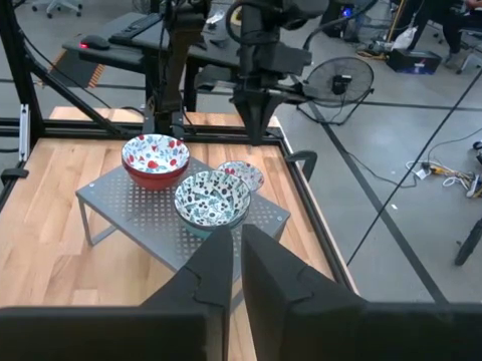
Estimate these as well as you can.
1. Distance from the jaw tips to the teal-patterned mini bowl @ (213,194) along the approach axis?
About 36.9 centimeters.
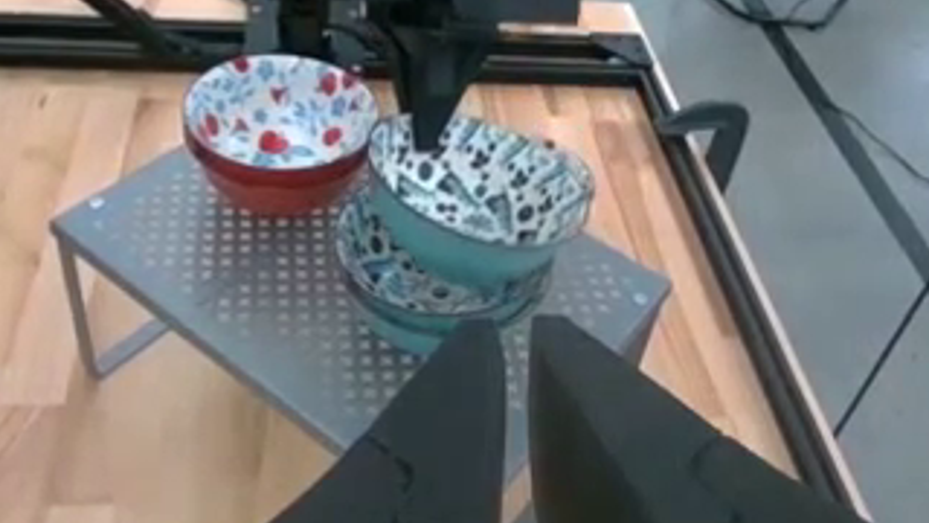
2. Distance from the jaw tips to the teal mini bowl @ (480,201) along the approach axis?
About 39.1 centimeters.
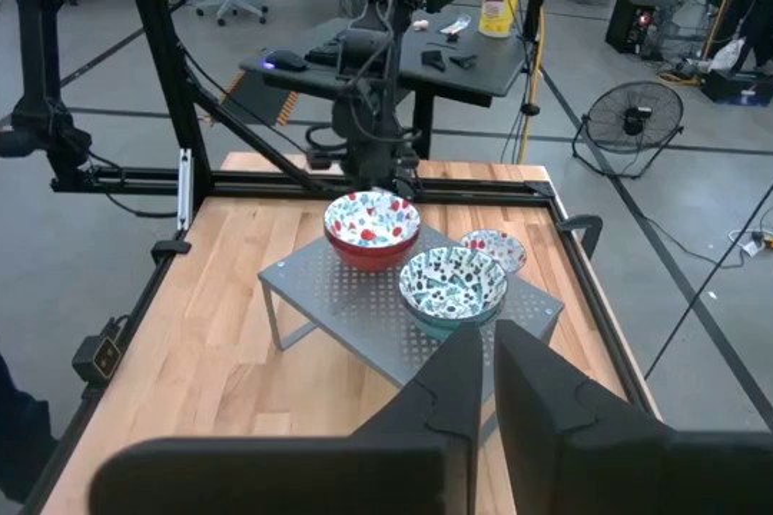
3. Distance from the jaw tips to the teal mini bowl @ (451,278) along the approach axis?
About 36.6 centimeters.
